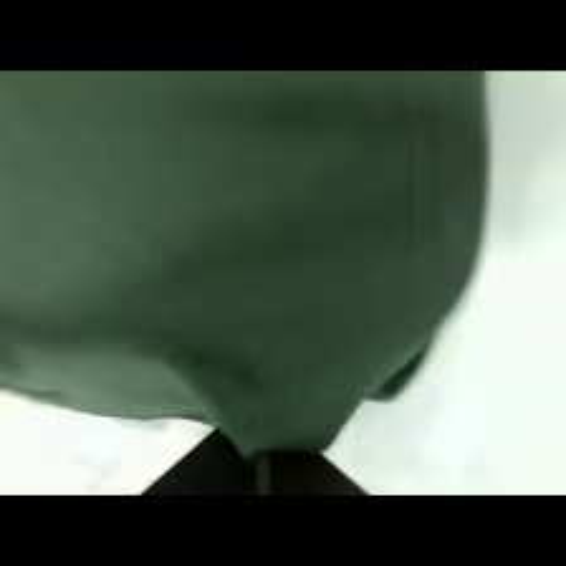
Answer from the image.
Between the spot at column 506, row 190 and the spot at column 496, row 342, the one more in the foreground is the spot at column 506, row 190.
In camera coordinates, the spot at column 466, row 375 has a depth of 195 mm.
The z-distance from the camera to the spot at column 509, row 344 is 182 mm.
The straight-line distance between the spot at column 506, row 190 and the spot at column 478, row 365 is 61 mm.
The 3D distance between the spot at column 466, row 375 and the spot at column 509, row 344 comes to 19 mm.
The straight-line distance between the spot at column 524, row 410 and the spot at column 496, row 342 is 27 mm.
